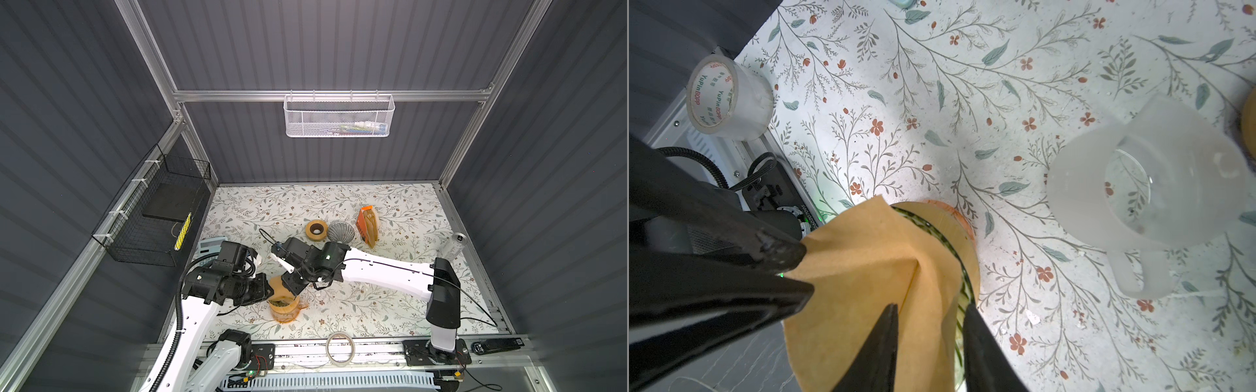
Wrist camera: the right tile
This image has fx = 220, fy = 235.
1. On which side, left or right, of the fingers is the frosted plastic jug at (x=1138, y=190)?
Right
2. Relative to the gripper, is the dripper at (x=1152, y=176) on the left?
No
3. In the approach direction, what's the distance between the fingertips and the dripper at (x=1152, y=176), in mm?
128 mm
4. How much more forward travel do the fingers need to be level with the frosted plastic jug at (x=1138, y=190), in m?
0.125 m
